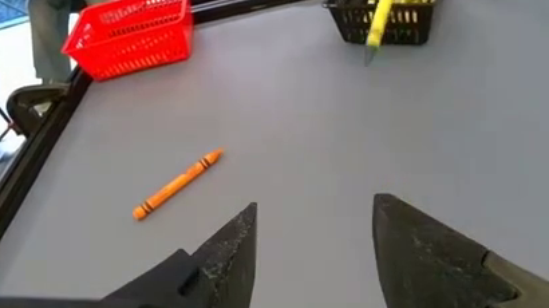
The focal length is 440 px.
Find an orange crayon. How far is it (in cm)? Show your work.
Location: (155, 201)
Edges: (134, 217), (222, 149)
Size in the image = √((222 - 134)² + (217 - 149)²) = 111 px
Real size ≈ 9.2 cm
Depth = focal length × real size / size in the image = 440 × 9.2 / 111 = 36.5 cm
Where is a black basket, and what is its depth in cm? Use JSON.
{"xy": [409, 27], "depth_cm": 42.1}
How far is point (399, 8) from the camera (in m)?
0.41
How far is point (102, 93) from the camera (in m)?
0.52
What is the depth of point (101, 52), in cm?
51.4
